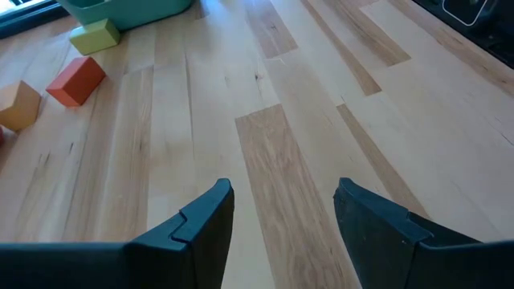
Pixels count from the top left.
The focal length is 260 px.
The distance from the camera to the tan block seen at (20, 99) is 322 mm.
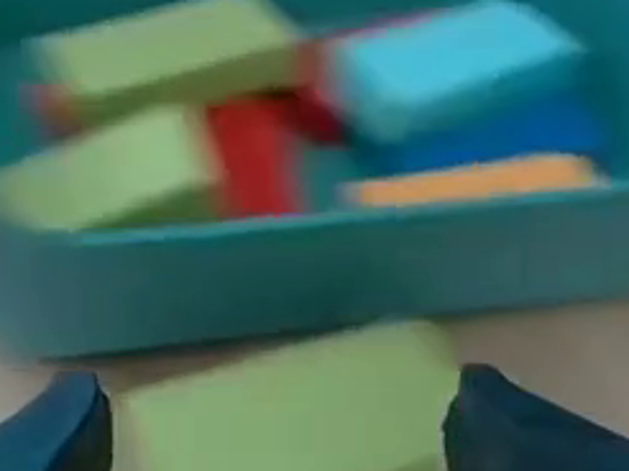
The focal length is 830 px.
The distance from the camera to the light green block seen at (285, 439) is 146 mm.
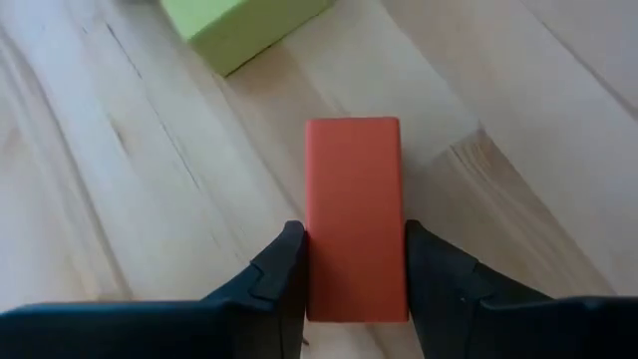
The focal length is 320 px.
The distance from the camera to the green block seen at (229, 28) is 125 mm.
